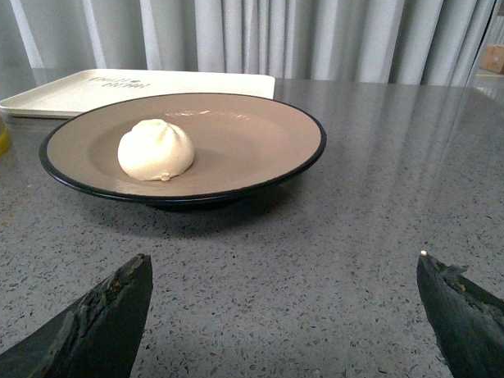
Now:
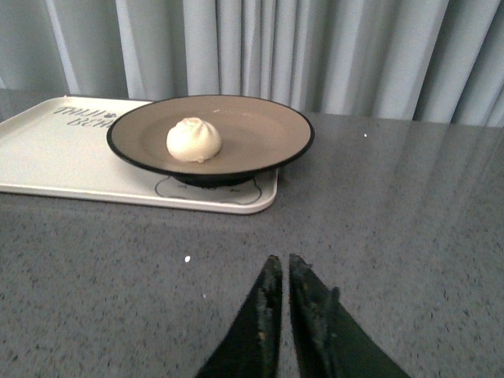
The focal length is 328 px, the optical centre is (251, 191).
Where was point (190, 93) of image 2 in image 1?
[200, 66]
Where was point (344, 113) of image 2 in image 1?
[331, 79]
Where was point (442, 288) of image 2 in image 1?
[390, 159]
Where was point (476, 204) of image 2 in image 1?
[427, 124]
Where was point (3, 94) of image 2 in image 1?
[41, 72]
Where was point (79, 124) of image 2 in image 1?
[111, 86]
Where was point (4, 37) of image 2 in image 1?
[44, 23]
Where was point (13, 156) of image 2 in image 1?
[64, 104]
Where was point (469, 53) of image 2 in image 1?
[429, 22]
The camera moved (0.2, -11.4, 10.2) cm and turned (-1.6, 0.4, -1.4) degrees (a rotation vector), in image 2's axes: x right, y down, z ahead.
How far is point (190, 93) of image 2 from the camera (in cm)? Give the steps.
Match in image 1: (200, 66)
Lens distortion: small
With the camera's turn undone = (200, 66) rotated by (1.6, -0.4, 1.4) degrees = (200, 54)
Disparity in y = 54 − 93 = -39 px
Pixels from centre = 54 − 191 = -137 px
Depth = (focal length × move down − pixels from centre × move ahead) / disparity = (328 × (-11.4) − (-137) × 10.2) / (-39) = (-3739.2 − (-1397.4)) / (-39) = -2341.8 / (-39) = 60.0 cm
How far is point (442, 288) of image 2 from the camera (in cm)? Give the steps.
Match in image 1: (390, 159)
Lens distortion: small
With the camera's turn undone = (390, 159) rotated by (1.6, -0.4, 1.4) degrees = (389, 153)
Disparity in y = 153 − 288 = -135 px
Pixels from centre = 153 − 191 = -38 px
Depth = (focal length × move down − pixels from centre × move ahead) / disparity = (328 × (-11.4) − (-38) × 10.2) / (-135) = (-3739.2 − (-387.6)) / (-135) = -3351.6 / (-135) = 24.8 cm
